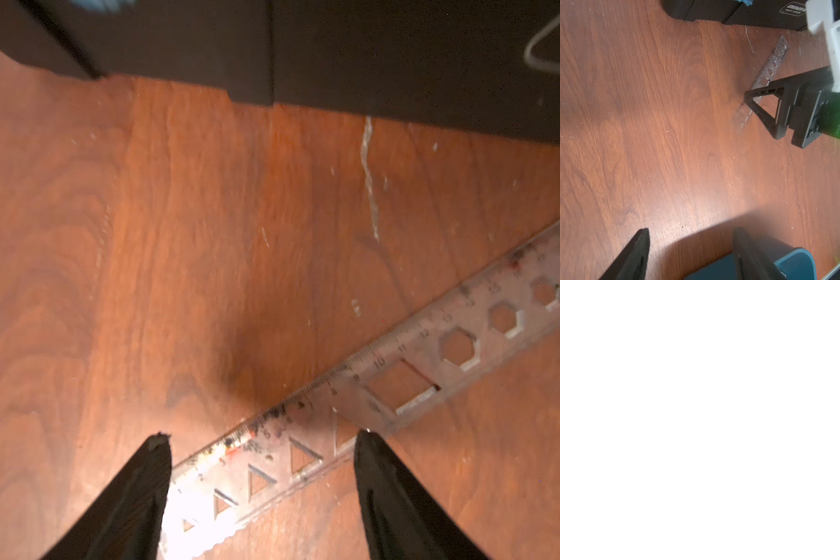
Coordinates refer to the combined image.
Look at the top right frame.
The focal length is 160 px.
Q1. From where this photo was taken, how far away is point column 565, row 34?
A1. Around 17.3 centimeters

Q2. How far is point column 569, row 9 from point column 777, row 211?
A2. Around 43.5 centimeters

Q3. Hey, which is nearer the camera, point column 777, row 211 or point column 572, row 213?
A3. Point column 572, row 213

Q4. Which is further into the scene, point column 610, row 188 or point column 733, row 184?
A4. Point column 733, row 184

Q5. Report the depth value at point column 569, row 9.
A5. Around 17.5 centimeters

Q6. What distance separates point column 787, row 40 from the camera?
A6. Around 32.9 centimeters

